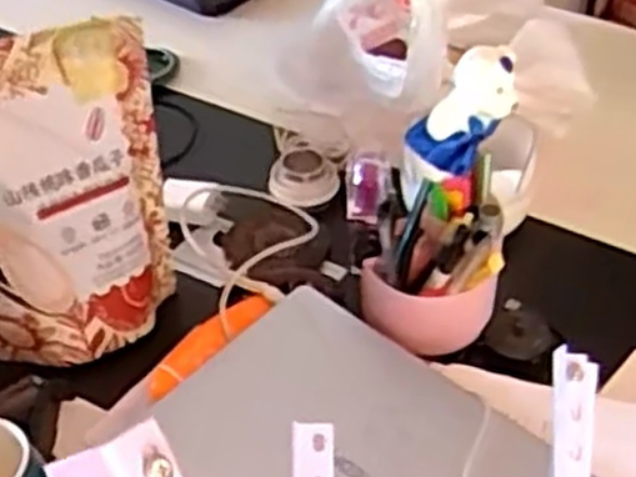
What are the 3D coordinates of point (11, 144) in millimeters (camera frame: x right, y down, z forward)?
(-222, -68, 767)

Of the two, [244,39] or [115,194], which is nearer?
[115,194]

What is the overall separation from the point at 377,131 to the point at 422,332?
29.6 centimetres

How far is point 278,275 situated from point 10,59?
0.29m

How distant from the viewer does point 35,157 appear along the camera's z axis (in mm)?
776

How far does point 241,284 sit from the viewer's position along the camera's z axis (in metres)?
0.88

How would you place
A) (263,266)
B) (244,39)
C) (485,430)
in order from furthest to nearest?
1. (244,39)
2. (263,266)
3. (485,430)

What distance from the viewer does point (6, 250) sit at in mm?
794

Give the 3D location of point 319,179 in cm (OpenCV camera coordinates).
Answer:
(0.3, -5.8, 99.6)

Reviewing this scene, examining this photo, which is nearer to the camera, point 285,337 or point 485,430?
point 485,430

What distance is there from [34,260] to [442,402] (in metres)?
0.34

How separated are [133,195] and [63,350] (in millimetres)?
142

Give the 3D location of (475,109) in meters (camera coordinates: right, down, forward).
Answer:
(0.116, -0.095, 0.719)

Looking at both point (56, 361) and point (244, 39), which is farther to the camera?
point (244, 39)

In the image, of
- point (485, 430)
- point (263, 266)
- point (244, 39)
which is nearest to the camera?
point (485, 430)

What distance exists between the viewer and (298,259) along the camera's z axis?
36.75 inches

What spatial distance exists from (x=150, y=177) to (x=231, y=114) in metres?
0.31

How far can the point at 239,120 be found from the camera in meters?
1.13

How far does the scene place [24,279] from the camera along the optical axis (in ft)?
2.65

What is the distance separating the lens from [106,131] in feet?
2.62

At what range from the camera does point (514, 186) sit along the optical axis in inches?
35.47

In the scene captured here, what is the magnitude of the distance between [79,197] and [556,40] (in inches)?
19.74

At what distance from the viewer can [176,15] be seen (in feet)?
4.33
